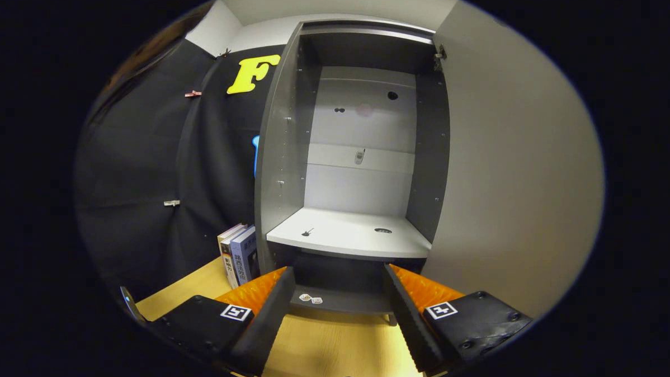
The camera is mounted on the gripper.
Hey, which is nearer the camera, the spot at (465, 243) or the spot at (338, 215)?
The spot at (465, 243).
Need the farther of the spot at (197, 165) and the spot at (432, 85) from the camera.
The spot at (197, 165).
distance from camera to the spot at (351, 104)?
Roughly 51.8 cm.
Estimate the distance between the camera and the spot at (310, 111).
Roughly 49.1 cm.
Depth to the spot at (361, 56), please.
Roughly 41.4 cm.
